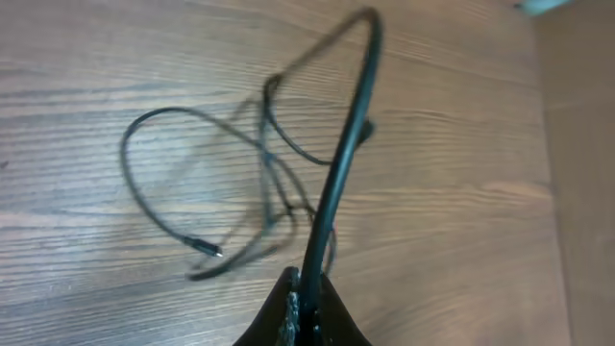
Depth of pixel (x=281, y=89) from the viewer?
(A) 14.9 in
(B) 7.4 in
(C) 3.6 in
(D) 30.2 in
A
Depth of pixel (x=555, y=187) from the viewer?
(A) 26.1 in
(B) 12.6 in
A
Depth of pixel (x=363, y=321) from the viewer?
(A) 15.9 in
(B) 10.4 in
A
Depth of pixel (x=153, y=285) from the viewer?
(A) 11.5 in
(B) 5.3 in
A
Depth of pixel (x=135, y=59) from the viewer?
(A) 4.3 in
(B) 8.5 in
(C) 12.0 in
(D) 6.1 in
C
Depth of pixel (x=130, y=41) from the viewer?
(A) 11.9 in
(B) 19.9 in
A
